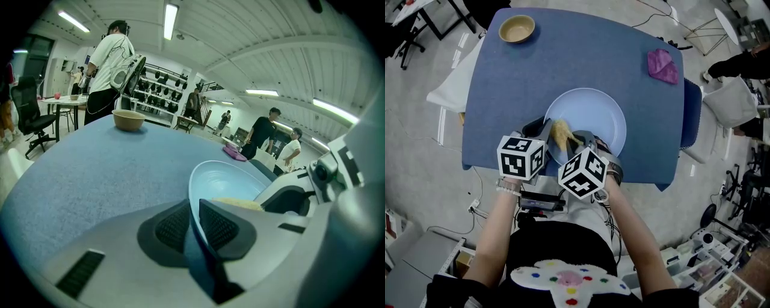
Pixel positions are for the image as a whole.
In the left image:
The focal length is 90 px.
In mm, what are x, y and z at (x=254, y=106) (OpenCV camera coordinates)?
(3092, -2349, 3689)

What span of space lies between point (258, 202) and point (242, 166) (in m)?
0.326

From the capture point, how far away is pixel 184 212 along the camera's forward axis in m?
0.093

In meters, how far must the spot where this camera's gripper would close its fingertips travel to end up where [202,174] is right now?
0.078

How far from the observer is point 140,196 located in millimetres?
108

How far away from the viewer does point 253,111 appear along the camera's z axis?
3.716 metres

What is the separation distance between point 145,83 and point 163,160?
11.190 feet

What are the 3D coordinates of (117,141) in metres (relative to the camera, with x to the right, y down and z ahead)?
(-0.184, -0.032, 0.185)

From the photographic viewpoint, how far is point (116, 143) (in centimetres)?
17.4

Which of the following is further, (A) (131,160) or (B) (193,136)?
(B) (193,136)

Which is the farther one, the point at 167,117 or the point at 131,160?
the point at 167,117

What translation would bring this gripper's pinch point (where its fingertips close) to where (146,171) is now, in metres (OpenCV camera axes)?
(-0.089, -0.021, 0.041)

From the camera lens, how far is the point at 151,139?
26.6 cm

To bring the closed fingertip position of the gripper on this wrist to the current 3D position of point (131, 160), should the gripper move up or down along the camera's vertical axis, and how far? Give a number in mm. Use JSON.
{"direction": "up", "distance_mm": 41}

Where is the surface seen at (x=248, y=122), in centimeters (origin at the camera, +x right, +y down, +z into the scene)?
(277.1, -152.8, 392.8)

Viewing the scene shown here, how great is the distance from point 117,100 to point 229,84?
4.222 meters

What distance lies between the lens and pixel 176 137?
382mm

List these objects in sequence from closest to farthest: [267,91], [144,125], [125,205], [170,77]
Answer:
[125,205], [144,125], [267,91], [170,77]

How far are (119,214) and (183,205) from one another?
0.074 m

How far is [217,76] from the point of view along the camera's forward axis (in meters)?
2.899

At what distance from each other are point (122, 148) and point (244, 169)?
45.3 cm

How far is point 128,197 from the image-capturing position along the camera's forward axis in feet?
0.320

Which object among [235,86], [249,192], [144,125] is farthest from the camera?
[235,86]

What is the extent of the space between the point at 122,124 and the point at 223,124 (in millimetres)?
4595

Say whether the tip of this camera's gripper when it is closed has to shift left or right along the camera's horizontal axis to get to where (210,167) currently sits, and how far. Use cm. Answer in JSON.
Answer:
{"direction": "right", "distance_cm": 3.6}

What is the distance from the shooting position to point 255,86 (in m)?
2.336

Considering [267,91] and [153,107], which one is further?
[153,107]
